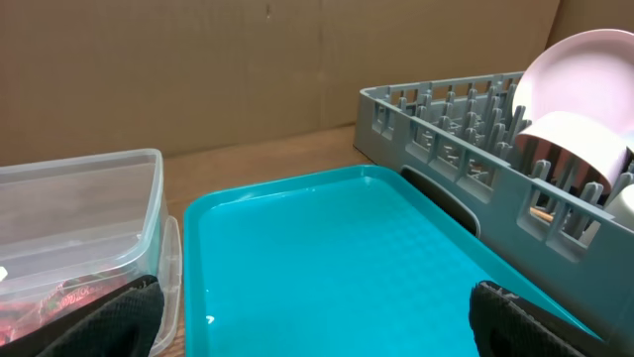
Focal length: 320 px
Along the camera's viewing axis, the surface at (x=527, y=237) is 30.8 centimeters out.
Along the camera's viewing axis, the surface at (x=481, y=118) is 66.0 centimeters out.
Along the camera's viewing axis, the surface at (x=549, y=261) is 29.0 centimeters out.
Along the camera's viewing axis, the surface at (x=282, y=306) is 29.4 centimeters out.
